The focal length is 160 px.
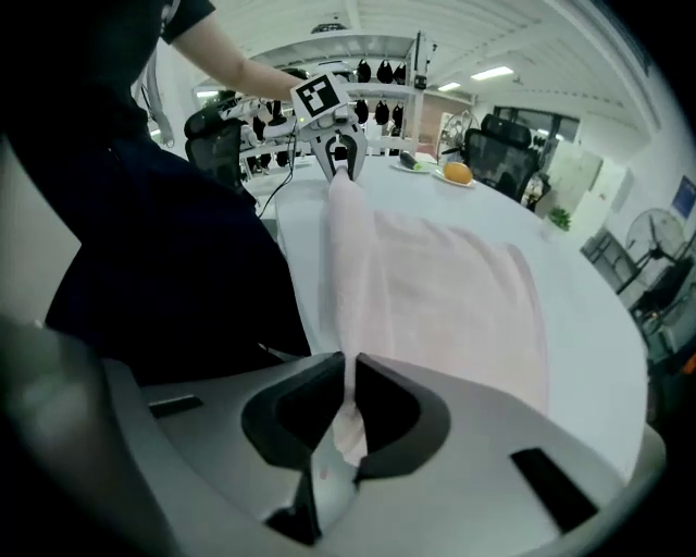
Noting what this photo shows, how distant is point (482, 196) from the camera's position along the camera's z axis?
1.210ft

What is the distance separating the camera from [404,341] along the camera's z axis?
5.36 inches

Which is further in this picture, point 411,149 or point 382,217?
point 411,149

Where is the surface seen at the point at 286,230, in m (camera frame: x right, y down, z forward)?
(-0.104, -0.075, 0.260)

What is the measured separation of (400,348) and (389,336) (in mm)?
14

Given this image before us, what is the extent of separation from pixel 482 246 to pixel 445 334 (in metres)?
0.178

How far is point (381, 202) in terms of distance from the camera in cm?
31.2

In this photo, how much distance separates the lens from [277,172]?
1884 mm

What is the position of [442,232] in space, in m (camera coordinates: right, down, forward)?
(0.149, -0.069, 0.240)

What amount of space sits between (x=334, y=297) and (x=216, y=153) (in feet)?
4.138

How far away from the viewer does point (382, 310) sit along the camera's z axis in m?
0.155

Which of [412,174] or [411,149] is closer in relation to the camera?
[412,174]

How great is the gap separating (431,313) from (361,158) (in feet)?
0.951

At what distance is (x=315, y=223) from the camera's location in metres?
0.267

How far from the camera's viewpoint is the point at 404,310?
0.512 feet

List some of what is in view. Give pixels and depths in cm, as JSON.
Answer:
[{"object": "towel", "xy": [435, 294], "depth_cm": 16.6}]

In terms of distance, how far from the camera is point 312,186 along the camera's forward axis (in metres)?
0.389
